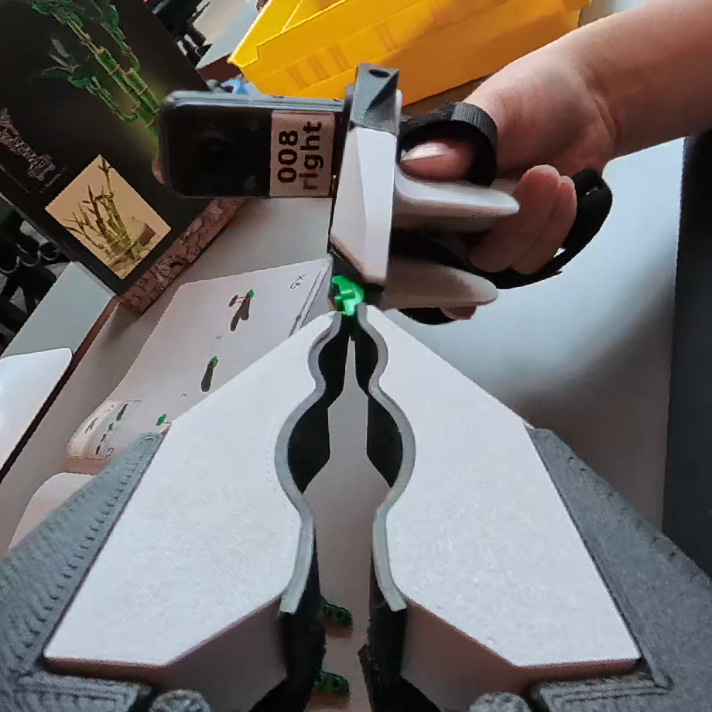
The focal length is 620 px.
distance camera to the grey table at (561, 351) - 12.1 in
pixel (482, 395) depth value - 4.1 in
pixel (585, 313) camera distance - 12.3 in
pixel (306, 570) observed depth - 2.9 in
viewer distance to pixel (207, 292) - 21.1 in
